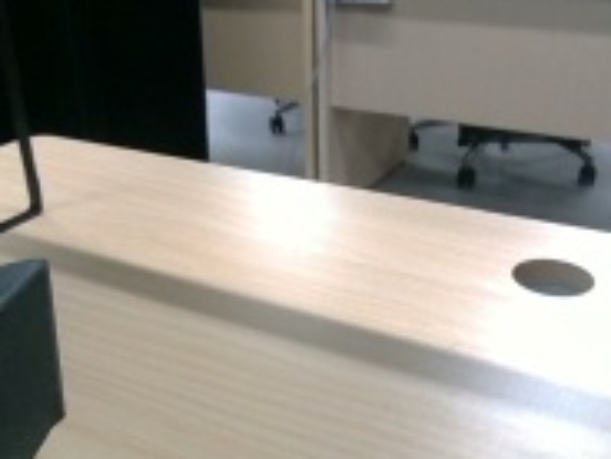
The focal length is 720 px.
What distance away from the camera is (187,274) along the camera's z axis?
41.4 centimetres

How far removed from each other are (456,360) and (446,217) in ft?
0.519

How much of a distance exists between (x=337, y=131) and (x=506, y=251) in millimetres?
1575

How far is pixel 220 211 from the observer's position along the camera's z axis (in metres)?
0.495

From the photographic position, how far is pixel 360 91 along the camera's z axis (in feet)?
5.862

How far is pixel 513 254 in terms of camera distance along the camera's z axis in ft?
1.394

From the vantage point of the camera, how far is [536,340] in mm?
343

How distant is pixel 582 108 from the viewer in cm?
153.2

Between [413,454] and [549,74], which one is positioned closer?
[413,454]

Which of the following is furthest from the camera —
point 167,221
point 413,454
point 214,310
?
point 167,221

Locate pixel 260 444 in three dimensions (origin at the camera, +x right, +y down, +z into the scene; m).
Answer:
(-0.018, 0.085, 0.286)

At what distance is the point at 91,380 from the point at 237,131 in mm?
2557

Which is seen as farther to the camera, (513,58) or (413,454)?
(513,58)

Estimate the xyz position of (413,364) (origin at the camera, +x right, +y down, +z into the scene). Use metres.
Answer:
(0.049, 0.061, 0.330)

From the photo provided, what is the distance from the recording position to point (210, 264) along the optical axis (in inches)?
16.71

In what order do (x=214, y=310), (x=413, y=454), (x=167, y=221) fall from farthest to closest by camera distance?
1. (x=167, y=221)
2. (x=214, y=310)
3. (x=413, y=454)

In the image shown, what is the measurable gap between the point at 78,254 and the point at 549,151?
2419 millimetres

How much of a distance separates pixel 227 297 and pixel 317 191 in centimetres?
15.6

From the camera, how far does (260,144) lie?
2.693m

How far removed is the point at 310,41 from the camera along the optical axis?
1.794 meters

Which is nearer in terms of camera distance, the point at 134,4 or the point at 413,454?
the point at 413,454

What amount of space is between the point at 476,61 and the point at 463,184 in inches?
31.02

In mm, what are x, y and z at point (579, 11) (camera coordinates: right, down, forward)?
(552, -438, 1464)
